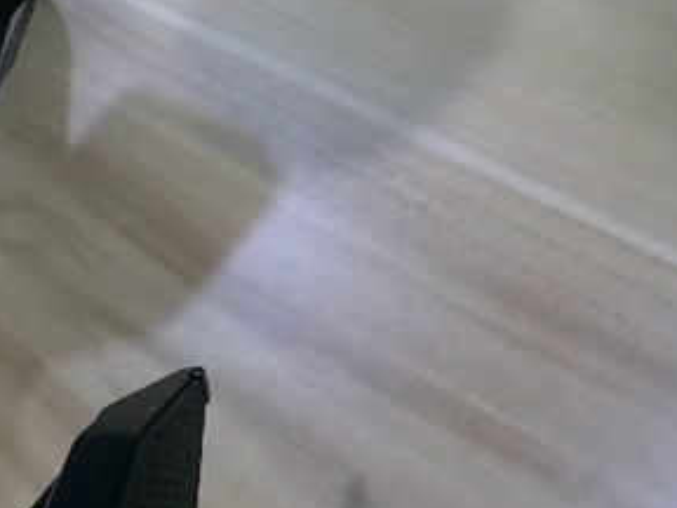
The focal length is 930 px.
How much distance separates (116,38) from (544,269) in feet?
0.45

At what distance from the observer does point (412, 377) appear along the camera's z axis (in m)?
0.19

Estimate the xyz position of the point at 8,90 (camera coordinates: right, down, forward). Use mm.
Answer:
(-90, -44, 266)

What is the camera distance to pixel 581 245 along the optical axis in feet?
0.61

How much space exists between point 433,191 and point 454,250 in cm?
1.5

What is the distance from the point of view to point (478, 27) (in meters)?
0.21

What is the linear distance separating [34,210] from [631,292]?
0.497 feet

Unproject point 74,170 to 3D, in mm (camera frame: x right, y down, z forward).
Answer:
(-67, -21, 246)

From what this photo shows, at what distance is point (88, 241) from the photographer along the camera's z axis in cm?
23.5

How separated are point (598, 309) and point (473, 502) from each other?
0.147ft

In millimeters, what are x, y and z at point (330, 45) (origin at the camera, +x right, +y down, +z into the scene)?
(-1, -50, 229)

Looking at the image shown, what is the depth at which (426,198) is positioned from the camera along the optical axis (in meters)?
0.20

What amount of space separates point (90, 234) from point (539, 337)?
11.6 centimetres

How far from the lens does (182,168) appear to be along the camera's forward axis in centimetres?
23.2

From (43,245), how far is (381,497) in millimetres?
112

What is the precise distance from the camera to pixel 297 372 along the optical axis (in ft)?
0.65

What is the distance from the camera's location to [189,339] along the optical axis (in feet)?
0.70

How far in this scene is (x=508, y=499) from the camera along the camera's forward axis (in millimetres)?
172
